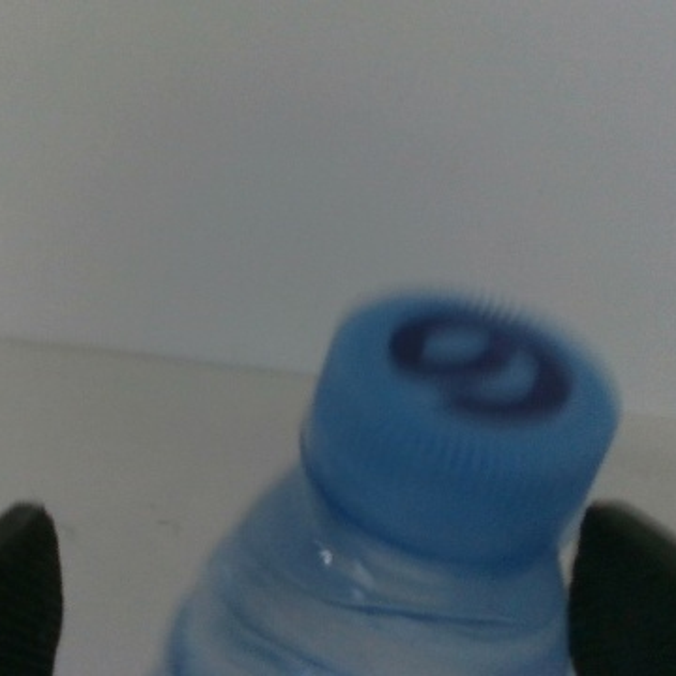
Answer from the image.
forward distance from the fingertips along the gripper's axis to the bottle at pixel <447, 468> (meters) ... 0.176
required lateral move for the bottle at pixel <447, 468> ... right
